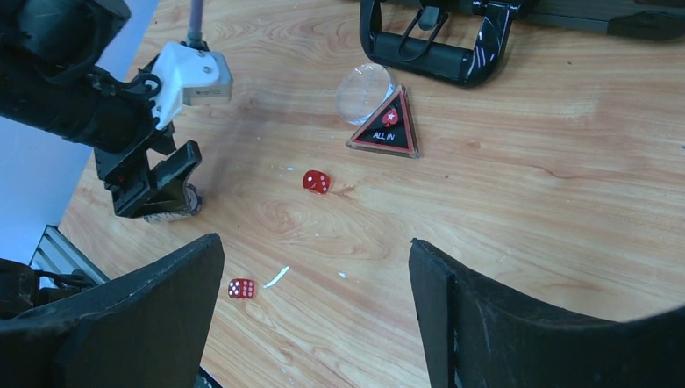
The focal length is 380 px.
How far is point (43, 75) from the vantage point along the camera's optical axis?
254 mm

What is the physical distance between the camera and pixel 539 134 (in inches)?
9.93

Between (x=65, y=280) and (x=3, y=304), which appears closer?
(x=3, y=304)

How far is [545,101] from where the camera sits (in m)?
0.256

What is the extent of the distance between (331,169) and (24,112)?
0.235 metres

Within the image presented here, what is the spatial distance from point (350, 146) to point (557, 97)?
15.9cm

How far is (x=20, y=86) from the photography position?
24.8 cm

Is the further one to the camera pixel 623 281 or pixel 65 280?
pixel 65 280

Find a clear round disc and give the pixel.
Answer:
(366, 90)

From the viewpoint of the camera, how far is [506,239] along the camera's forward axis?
0.798 ft

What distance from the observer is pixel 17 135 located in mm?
625

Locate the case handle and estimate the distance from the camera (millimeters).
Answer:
(440, 59), 288 millimeters

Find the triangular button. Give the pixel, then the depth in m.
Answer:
(386, 125), 0.316 m

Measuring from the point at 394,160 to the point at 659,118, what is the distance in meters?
0.166

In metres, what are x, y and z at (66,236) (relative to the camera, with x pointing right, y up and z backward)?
(-0.482, -0.074, -0.633)

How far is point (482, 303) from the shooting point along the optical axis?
8.1 centimetres

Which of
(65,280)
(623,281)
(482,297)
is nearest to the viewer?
(482,297)

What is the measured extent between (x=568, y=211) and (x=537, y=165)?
35mm

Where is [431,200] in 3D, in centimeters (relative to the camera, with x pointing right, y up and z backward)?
(6.6, -0.5, -28.0)

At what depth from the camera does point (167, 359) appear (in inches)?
3.81
